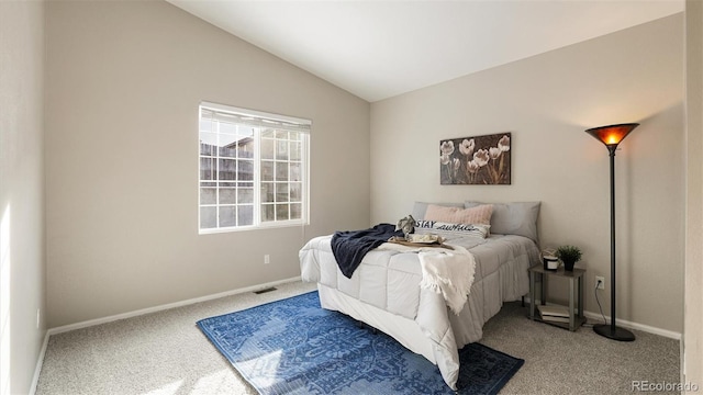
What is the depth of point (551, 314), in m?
2.816
